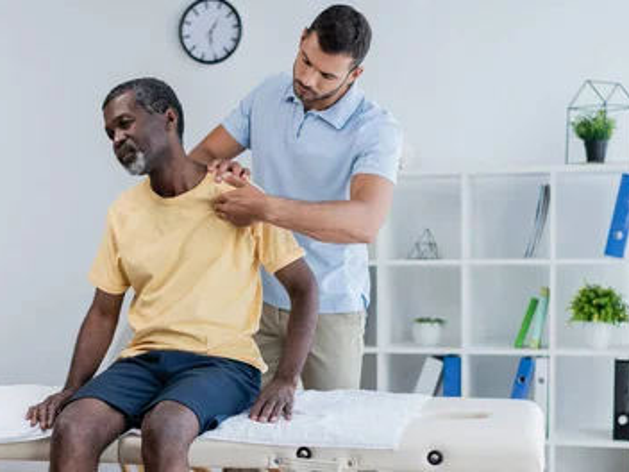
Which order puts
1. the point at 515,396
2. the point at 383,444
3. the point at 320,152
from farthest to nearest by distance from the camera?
the point at 515,396 > the point at 320,152 > the point at 383,444

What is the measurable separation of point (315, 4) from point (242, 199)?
1778mm

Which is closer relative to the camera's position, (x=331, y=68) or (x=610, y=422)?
(x=331, y=68)

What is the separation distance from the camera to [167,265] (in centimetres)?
220

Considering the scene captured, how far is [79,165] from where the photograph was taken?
3938 millimetres

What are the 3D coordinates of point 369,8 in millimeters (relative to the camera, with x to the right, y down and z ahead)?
(175, -731, 3711)

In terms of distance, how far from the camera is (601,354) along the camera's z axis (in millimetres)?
3367

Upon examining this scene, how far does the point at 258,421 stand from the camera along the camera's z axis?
202 centimetres

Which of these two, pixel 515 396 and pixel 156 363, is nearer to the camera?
pixel 156 363

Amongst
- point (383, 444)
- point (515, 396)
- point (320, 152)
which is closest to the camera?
point (383, 444)

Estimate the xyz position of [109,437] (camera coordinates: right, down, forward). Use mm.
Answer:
(-350, 343, 1976)

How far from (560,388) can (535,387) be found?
231 mm

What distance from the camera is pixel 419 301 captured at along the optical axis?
3725 millimetres

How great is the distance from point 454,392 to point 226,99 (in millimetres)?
1213

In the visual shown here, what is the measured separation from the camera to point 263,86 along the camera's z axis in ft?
7.97

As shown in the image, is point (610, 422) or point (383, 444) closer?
point (383, 444)

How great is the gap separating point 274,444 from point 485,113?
6.31 ft

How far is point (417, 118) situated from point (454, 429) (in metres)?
1.85

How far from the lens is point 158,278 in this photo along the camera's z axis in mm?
2203

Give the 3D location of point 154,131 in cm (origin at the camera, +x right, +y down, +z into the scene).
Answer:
(-30, -19, 214)

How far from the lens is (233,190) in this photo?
86.3 inches

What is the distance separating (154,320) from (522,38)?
1870 mm

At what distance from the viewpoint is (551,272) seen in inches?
134
